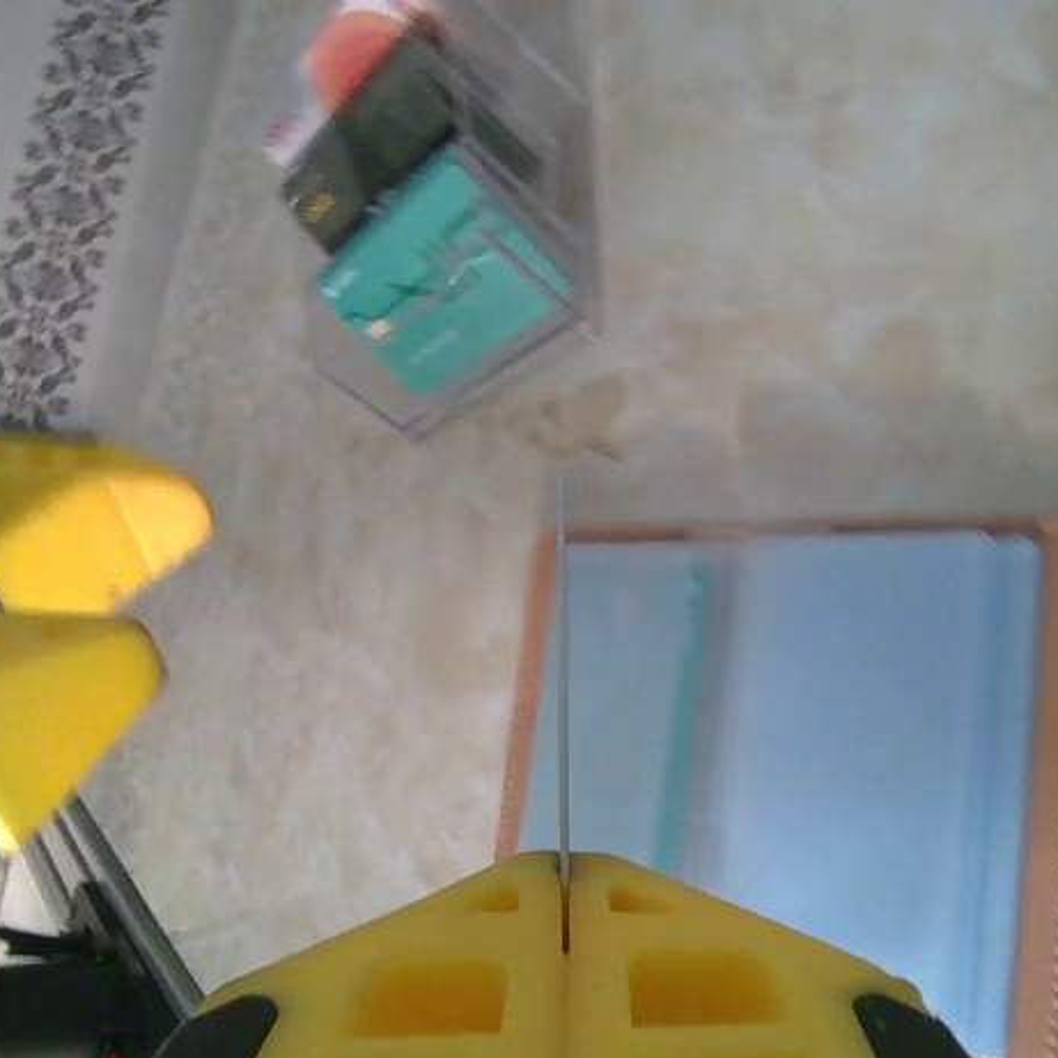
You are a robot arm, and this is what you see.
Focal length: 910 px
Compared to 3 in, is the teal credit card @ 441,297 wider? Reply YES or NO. NO
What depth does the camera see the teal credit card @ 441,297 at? about 12.0 in
